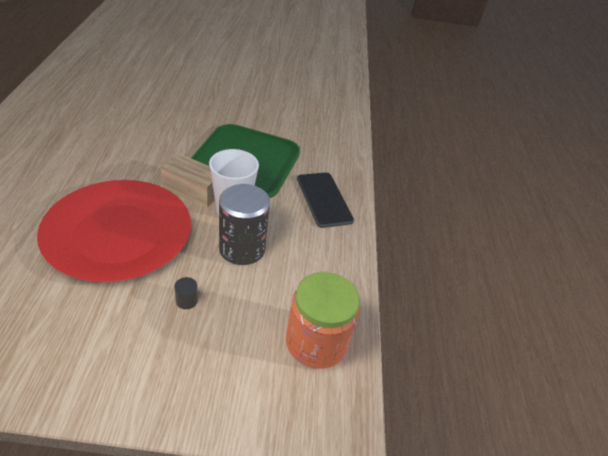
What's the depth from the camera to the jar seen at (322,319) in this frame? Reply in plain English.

It's 592 millimeters away.

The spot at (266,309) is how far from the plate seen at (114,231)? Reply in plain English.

That's roughly 280 millimeters.

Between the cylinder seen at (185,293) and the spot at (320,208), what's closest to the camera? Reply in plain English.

I'd say the cylinder seen at (185,293).

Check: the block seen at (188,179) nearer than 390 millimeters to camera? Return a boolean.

False

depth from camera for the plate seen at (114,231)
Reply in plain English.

That's 790 millimeters.

